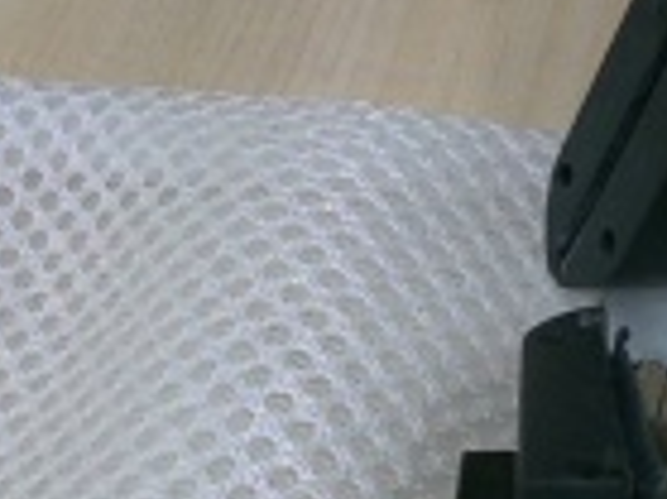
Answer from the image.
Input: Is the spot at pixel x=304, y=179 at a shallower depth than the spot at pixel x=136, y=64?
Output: yes
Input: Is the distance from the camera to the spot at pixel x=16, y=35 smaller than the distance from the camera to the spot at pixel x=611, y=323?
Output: no
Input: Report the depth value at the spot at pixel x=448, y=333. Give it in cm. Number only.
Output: 12.1
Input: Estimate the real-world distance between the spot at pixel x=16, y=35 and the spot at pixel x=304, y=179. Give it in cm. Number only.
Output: 5.3
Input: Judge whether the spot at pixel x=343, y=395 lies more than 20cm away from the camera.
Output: no
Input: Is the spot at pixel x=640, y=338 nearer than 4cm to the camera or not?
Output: no
